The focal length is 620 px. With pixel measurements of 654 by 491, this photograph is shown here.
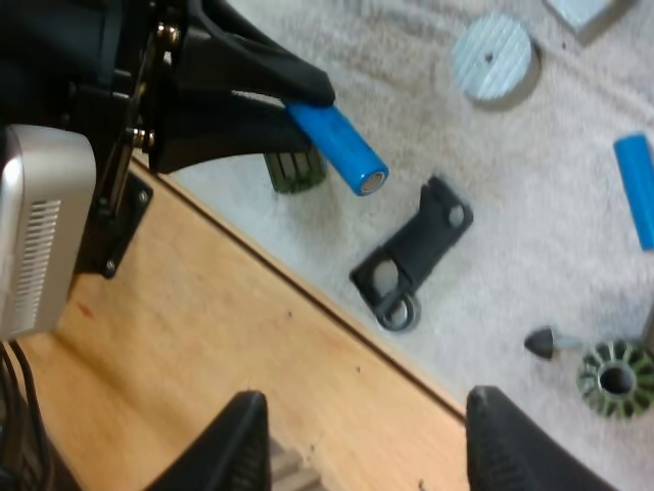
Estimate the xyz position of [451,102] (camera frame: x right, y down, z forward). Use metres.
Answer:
(0.078, -0.103, 0.421)

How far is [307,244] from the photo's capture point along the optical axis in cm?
47.0

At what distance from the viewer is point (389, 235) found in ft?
1.435

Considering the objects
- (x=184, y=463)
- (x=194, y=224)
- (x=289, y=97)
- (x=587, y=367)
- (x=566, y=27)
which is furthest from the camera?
(x=194, y=224)

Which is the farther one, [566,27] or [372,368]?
[372,368]

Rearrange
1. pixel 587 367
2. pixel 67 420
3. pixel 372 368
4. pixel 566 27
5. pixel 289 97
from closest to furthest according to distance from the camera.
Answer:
1. pixel 289 97
2. pixel 587 367
3. pixel 566 27
4. pixel 372 368
5. pixel 67 420

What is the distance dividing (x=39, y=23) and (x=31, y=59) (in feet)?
0.039

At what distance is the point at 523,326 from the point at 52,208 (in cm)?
29.3

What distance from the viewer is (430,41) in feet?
1.414

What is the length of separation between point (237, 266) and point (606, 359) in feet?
0.930

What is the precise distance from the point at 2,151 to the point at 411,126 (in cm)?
31.0

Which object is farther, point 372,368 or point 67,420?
point 67,420

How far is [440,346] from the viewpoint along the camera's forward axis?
414 mm

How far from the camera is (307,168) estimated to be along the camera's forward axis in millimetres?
440

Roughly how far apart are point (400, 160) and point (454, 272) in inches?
3.49

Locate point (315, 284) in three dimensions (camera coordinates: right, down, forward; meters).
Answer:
(-0.015, 0.022, 0.465)

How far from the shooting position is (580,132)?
380 millimetres

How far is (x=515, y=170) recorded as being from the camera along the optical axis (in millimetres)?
398

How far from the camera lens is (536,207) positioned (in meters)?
0.390

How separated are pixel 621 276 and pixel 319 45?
272 millimetres

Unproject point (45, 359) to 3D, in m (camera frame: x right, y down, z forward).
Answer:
(-0.281, 0.101, 0.610)

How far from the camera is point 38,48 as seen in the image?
0.656ft

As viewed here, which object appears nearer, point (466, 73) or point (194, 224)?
point (466, 73)
